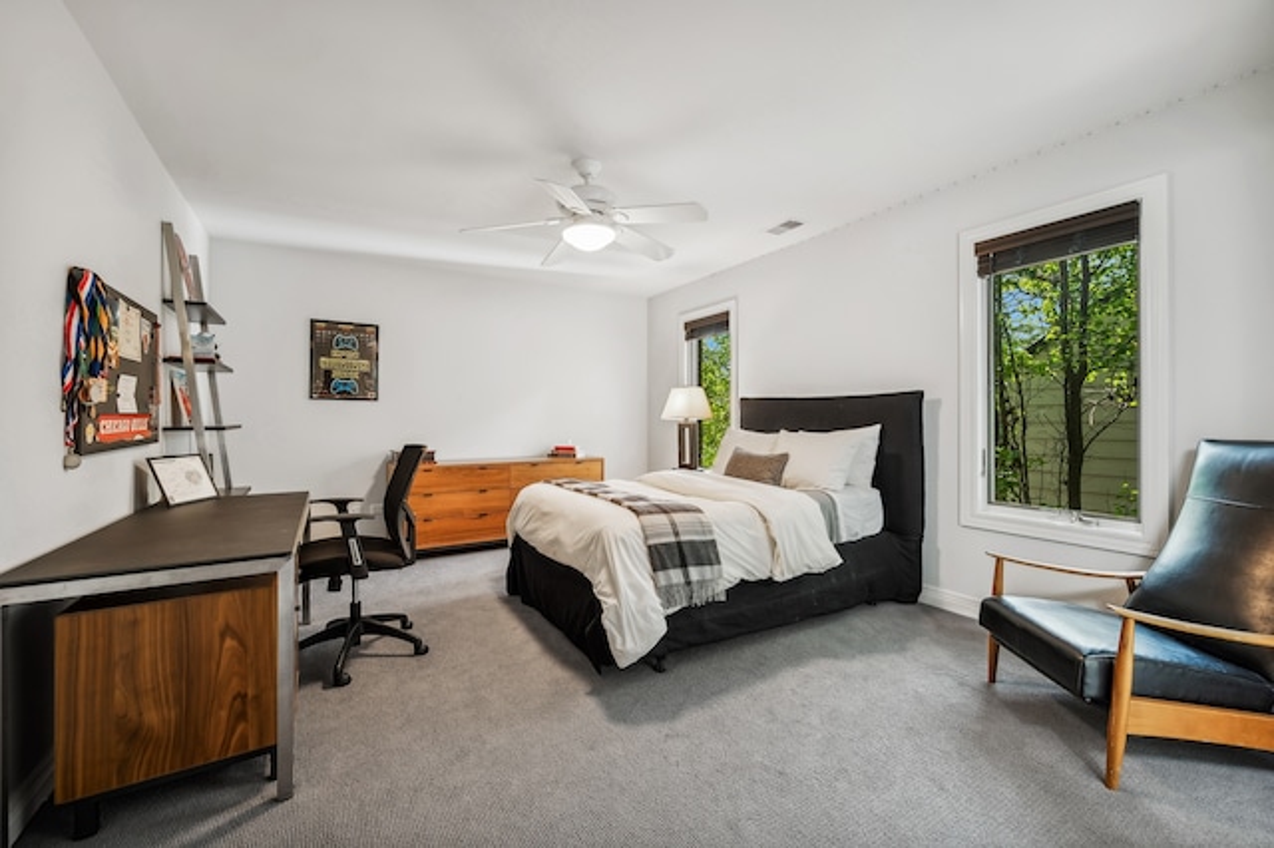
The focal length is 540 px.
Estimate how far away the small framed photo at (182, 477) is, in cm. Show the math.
Endpoints: (155, 484), (210, 472)
Physical span ≈ 28.3 cm
Span in pixels = √((210 - 155)² + (484 - 472)²) = 56 px
Distance from the camera = focal length × physical span / span in pixels = 540 × 28.3 / 56 = 272.9 cm
